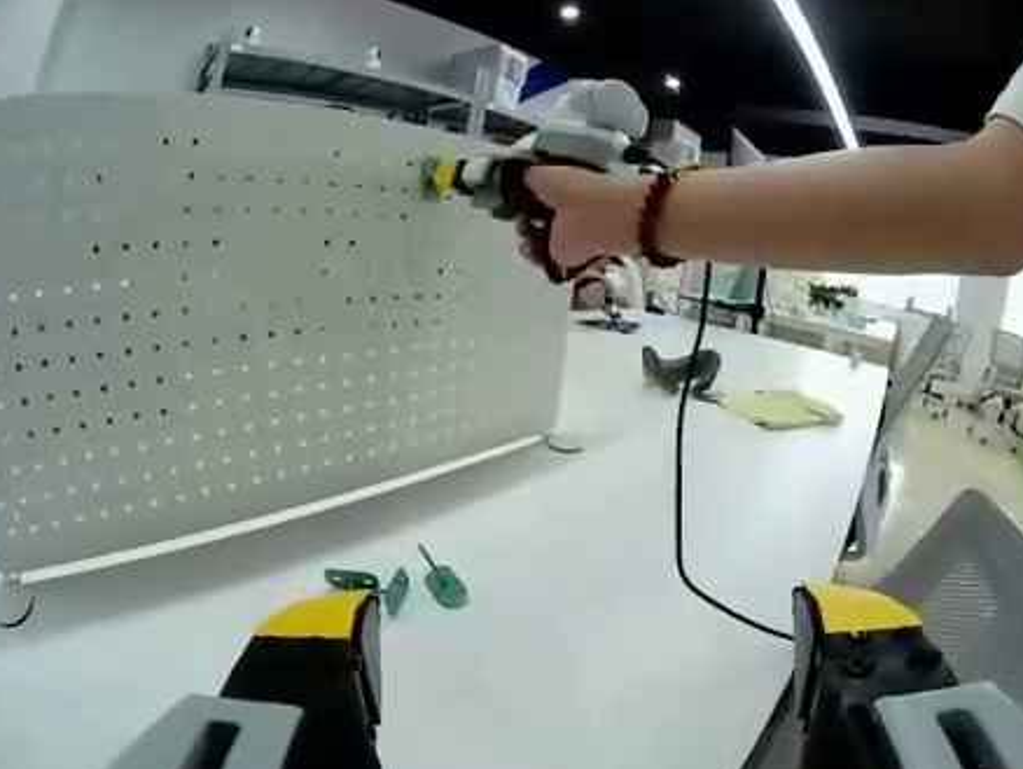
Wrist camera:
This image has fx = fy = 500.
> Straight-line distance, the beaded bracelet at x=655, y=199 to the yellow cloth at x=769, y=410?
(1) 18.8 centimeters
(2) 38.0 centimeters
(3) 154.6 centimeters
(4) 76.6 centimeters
4
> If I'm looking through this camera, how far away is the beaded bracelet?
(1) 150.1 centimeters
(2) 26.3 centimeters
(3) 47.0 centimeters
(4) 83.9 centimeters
2
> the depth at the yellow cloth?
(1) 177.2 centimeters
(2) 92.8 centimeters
2
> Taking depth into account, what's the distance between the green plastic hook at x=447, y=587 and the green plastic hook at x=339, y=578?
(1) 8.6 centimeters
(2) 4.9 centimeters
1
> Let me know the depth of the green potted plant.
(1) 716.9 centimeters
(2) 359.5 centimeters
2
